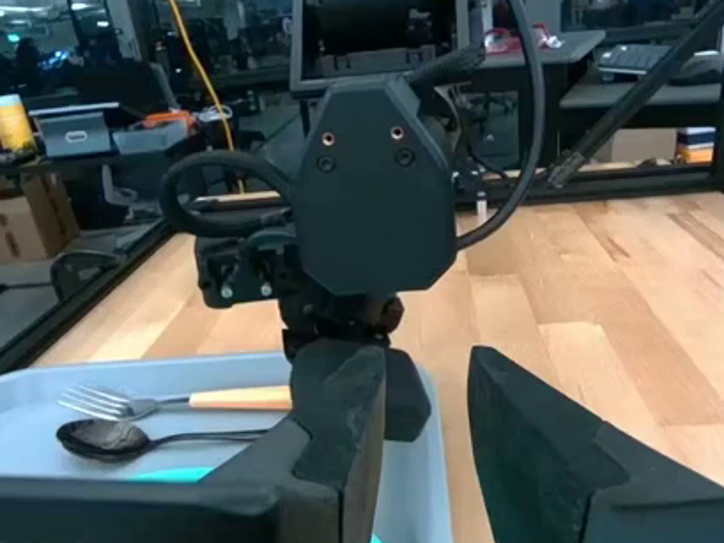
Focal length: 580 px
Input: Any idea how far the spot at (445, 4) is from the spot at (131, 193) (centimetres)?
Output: In the real scene, the spot at (445, 4) and the spot at (131, 193) are separated by 352.8 centimetres, point to point.
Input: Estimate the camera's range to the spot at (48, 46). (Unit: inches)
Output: The camera is separated from the spot at (48, 46) by 141.8 inches.
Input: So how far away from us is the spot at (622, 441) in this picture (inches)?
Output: The distance from the camera to the spot at (622, 441) is 2.7 inches.
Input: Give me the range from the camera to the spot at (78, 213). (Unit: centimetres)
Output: From where the picture was taken, the spot at (78, 213) is about 391.1 centimetres away.
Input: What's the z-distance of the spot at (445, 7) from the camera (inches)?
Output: Relative to the camera, the spot at (445, 7) sits at a depth of 9.8 inches.
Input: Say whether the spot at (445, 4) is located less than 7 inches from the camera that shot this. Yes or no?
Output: no
